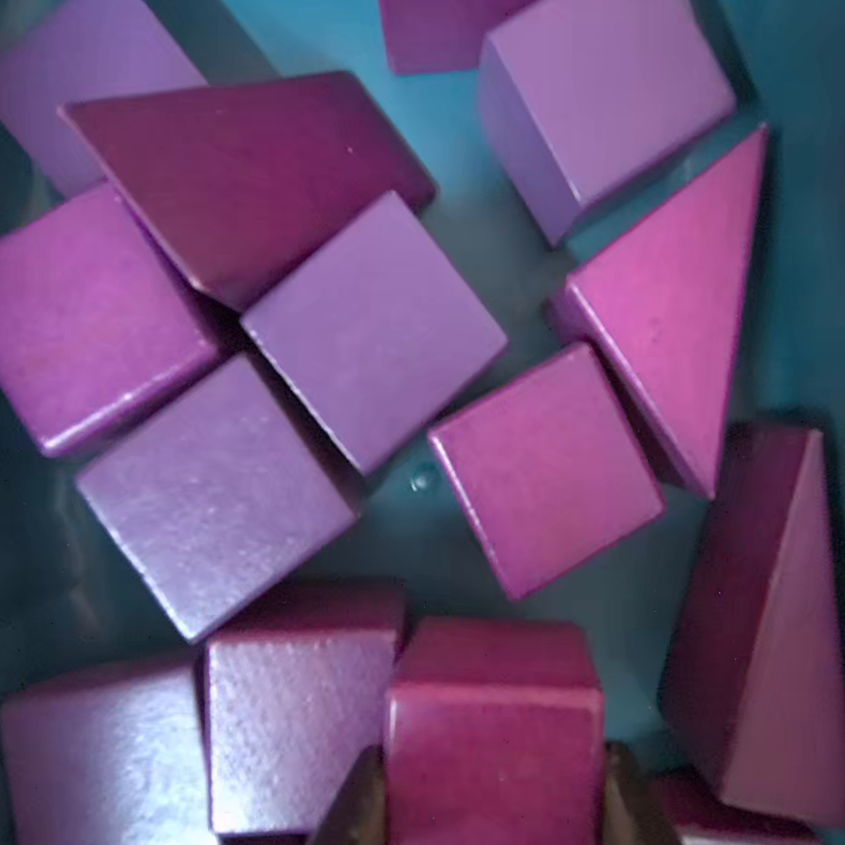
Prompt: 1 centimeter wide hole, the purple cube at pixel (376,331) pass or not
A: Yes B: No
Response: B: No

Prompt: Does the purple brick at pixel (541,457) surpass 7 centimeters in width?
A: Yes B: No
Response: B: No

